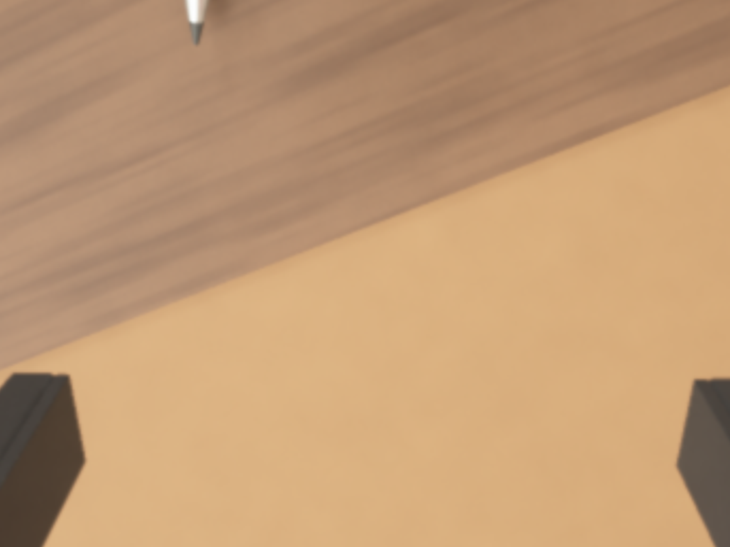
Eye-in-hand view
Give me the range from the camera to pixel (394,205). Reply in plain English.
Roughly 0.185 metres from the viewpoint.
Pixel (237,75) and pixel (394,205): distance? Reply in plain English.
I get 0.044 metres.
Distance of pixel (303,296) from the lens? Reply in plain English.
Its depth is about 0.198 metres.
